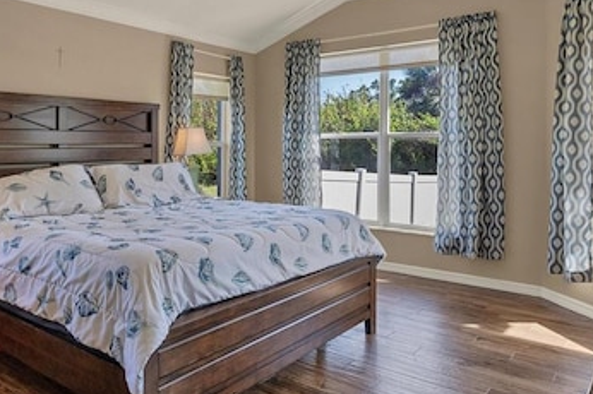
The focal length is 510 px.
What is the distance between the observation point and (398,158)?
5.63 m

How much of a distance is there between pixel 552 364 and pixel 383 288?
165 cm

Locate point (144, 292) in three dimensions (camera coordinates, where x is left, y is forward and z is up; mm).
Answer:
(612, 2011, -378)

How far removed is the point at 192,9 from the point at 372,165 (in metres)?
2.52

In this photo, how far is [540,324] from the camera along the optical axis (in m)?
4.17

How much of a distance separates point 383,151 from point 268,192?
4.81 ft

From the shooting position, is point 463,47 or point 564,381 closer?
point 564,381

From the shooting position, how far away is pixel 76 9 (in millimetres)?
4022

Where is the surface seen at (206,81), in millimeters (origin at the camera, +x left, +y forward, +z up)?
(1038, 5672, 1326)

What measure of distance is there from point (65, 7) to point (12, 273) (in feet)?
8.27

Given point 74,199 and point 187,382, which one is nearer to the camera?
point 187,382

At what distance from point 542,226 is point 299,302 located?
2752mm

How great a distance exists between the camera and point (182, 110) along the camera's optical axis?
505cm

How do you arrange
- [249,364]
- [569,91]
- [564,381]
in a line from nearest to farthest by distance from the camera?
[249,364] < [564,381] < [569,91]

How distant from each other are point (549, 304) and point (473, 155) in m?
1.33

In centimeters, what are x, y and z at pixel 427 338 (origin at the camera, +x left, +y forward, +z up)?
(-83, 376, -93)

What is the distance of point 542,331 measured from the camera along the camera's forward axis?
4.02 meters

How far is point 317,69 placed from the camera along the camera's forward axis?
5.71 meters

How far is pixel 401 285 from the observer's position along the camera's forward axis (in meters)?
5.09

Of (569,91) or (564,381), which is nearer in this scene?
(564,381)

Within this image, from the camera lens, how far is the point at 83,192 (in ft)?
11.5

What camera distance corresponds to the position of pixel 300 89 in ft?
18.9

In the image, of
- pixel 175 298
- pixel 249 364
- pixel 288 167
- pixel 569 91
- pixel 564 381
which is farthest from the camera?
pixel 288 167
